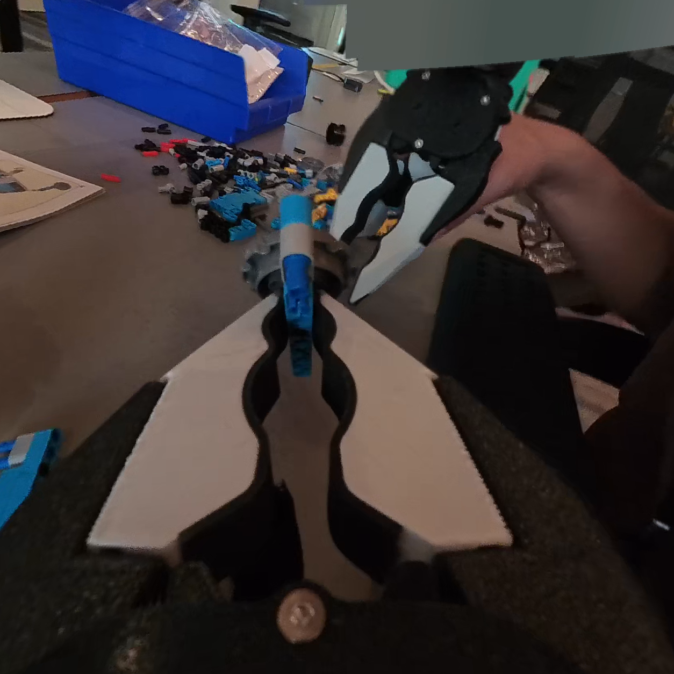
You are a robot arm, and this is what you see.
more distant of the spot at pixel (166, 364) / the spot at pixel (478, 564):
the spot at pixel (166, 364)
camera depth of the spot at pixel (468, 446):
8.1 cm
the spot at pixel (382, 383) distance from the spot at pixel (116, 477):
5.4 cm
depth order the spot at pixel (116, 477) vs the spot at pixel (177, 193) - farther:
the spot at pixel (177, 193)
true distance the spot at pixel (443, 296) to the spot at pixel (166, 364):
24.0 cm
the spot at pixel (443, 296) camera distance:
38.2 cm
